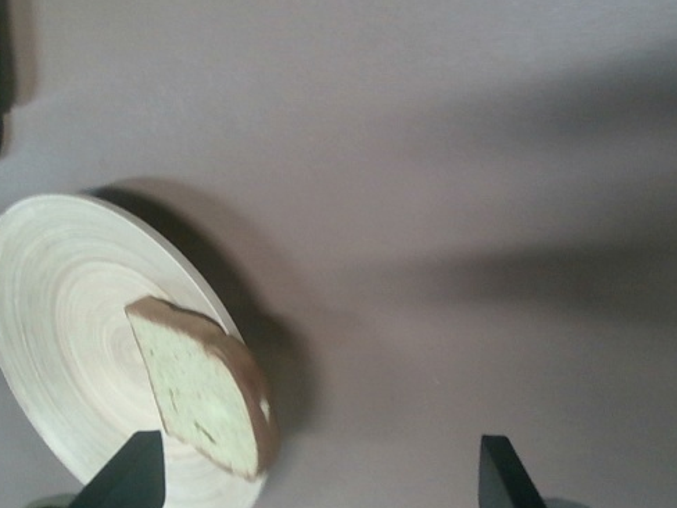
The point at x=322, y=412 is at a depth of 394 millimetres.
In this image, the depth of the point at x=99, y=17 is roughly 365 millimetres.
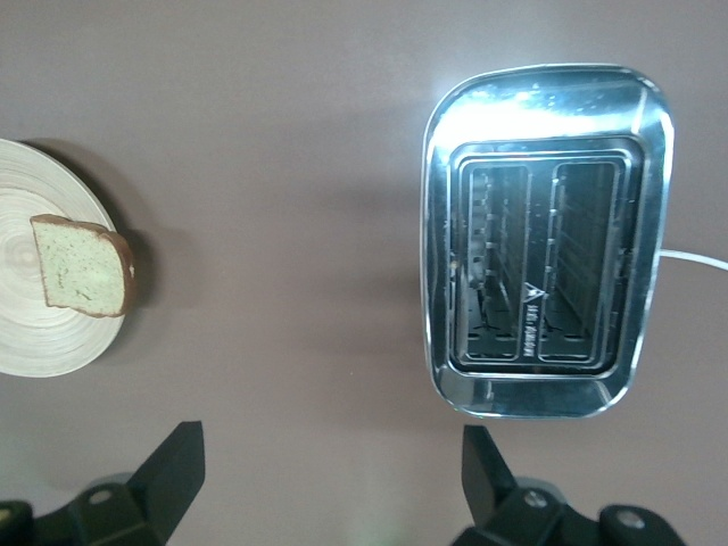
The point at x=675, y=348 is at a depth of 481 millimetres.
In this image, the depth of the point at x=601, y=440 is roughly 530 millimetres.
